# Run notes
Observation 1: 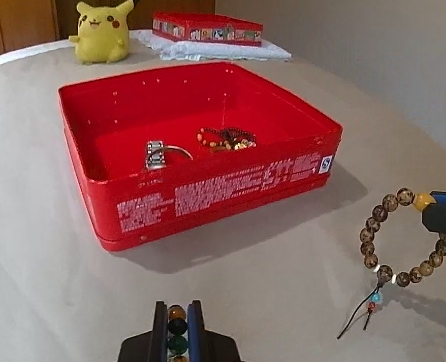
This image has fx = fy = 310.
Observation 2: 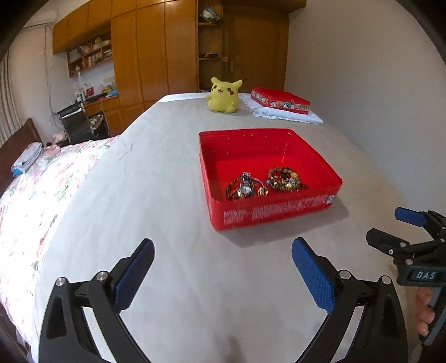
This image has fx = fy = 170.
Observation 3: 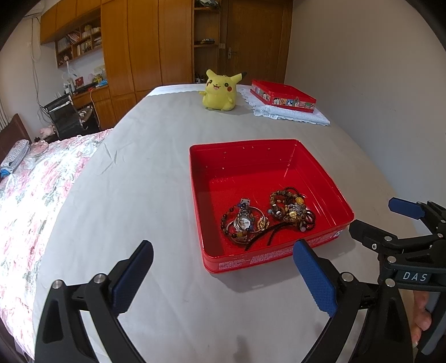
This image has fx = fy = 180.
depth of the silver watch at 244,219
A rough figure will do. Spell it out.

twenty-eight centimetres

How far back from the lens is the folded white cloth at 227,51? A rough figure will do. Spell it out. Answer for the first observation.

seventy-two centimetres

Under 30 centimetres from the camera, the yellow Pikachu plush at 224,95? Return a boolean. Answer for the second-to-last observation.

false

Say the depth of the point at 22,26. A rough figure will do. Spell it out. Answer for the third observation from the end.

one hundred fifty-five centimetres

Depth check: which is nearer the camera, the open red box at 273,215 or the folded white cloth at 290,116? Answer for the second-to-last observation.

the open red box

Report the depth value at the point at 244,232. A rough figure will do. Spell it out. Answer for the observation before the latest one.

twenty-seven centimetres

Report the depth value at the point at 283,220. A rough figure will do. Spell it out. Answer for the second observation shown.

twenty-eight centimetres

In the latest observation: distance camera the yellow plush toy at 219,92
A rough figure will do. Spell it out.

fifty-six centimetres

